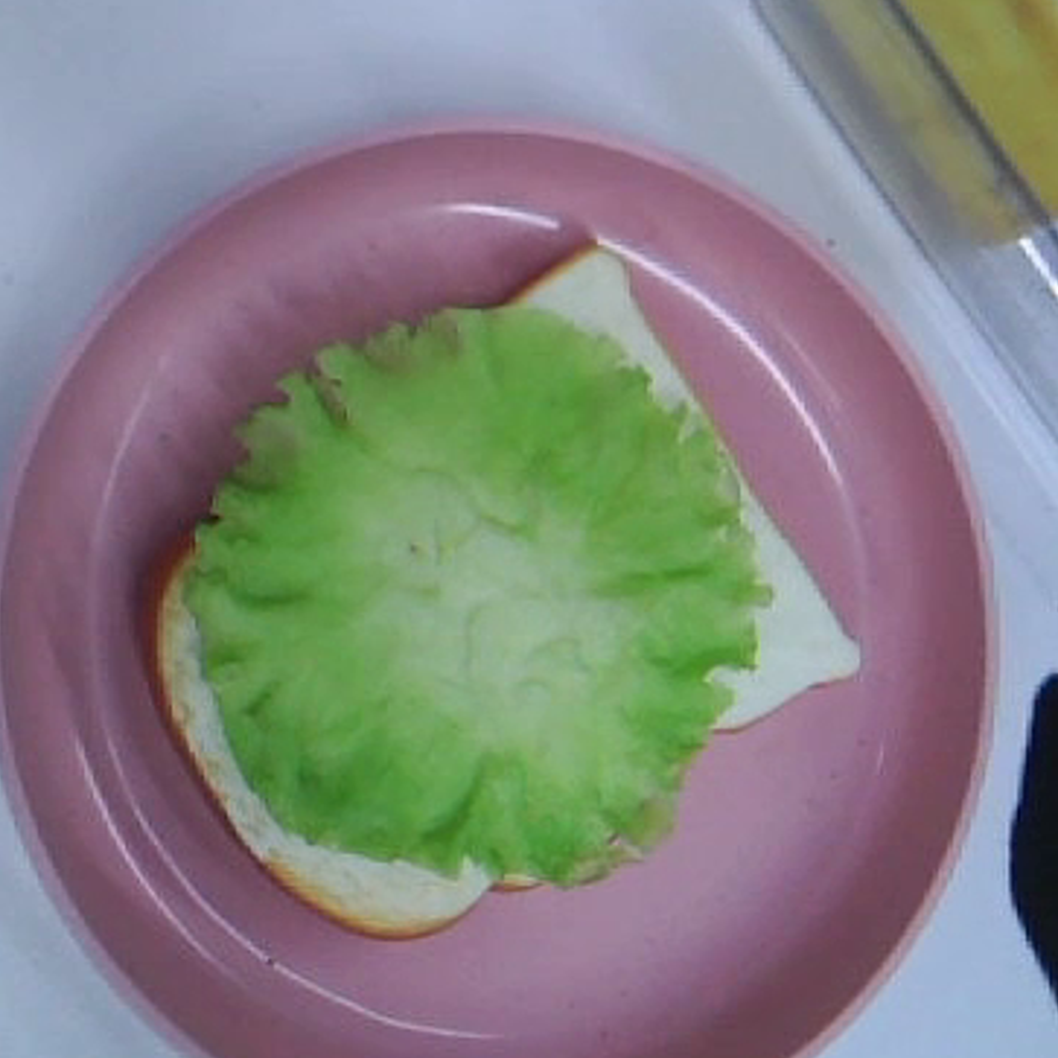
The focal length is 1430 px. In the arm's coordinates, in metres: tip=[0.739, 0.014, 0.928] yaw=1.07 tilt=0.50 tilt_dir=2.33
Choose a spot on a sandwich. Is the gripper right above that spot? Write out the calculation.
Sandwich: pixel (488, 581)
Spot straight below the gripper: (291, 660)
Error right in the image ≈ 0.040 m
Error up in the image ≈ 0.016 m
Image right, in the arm's axes = (cos(yaw), sin(yaw)) = (cos(1.07), sin(1.07)) = (0.480, 0.877)
Image up, in the arm's axes = (-sin(yaw), cos(yaw)) = (-0.877, 0.480)
Move = error right · image right + error up · image up = 0.040 · (0.480, 0.877) + 0.016 · (-0.877, 0.480) = (0.005, 0.043) m
Goal = tip + move = (0.739, 0.014) + (0.005, 0.043) = (0.744, 0.057) m
Length of the move = √(0.005² + 0.043²) = 0.043 m
Lined up (within 0.02 m)? 0.043 ≥ 0.02, so no
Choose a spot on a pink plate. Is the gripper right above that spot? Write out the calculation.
Pink plate: pixel (569, 1024)
Spot straight below the gripper: (291, 660)
Error right in the image ≈ 0.063 m
Error up in the image ≈ -0.077 m
Image right, in the arm's axes = (cos(yaw), sin(yaw)) = (cos(1.07), sin(1.07)) = (0.480, 0.877)
Image up, in the arm's axes = (-sin(yaw), cos(yaw)) = (-0.877, 0.480)
Move = error right · image right + error up · image up = 0.063 · (0.480, 0.877) + (-0.077) · (-0.877, 0.480) = (0.098, 0.018) m
Goal = tip + move = (0.739, 0.014) + (0.098, 0.018) = (0.837, 0.032) m
Length of the move = √(0.098² + 0.018²) = 0.100 m
Lined up (within 0.02 m)? 0.100 ≥ 0.02, so no
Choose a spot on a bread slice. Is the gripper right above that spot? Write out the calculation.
Bread slice: pixel (802, 648)
Spot straight below the gripper: (291, 660)
Error right in the image ≈ 0.110 m
Error up in the image ≈ 0.002 m
Image right, in the arm's axes = (cos(yaw), sin(yaw)) = (cos(1.07), sin(1.07)) = (0.480, 0.877)
Image up, in the arm's axes = (-sin(yaw), cos(yaw)) = (-0.877, 0.480)
Move = error right · image right + error up · image up = 0.110 · (0.480, 0.877) + 0.002 · (-0.877, 0.480) = (0.051, 0.097) m
Goal = tip + move = (0.739, 0.014) + (0.051, 0.097) = (0.790, 0.111) m
Length of the move = √(0.051² + 0.097²) = 0.110 m
Lined up (within 0.02 m)? 0.110 ≥ 0.02, so no
